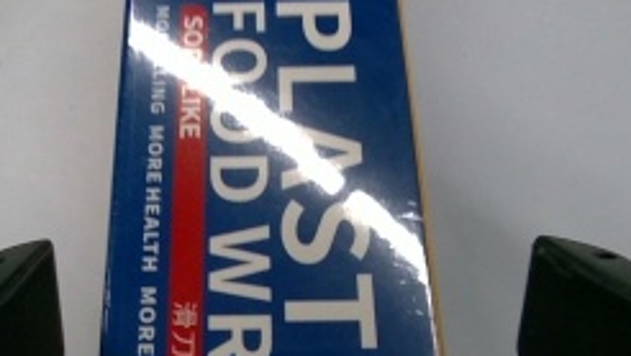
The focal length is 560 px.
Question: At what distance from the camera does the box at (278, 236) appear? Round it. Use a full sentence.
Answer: From the lens, the box at (278, 236) is about 9 centimetres away.

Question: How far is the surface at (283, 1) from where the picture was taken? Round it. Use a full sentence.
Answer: From where the picture was taken, the surface at (283, 1) is about 11 centimetres away.

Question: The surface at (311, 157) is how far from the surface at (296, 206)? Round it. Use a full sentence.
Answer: distance from the surface at (296, 206) to the surface at (311, 157) is roughly 1 centimetre

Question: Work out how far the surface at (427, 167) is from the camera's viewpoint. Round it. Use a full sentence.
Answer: The z-distance from the camera to the surface at (427, 167) is 16 centimetres.

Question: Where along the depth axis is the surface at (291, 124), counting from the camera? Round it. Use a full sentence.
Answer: The range from the camera to the surface at (291, 124) is 10 centimetres.

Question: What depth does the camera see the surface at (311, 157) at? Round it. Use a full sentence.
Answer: The distance from the camera to the surface at (311, 157) is 10 centimetres.

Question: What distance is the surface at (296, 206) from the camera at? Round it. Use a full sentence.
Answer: The surface at (296, 206) lies at roughly 9 centimetres from the camera.

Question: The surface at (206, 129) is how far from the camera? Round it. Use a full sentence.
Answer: Measured from the camera, the surface at (206, 129) is 10 centimetres away.

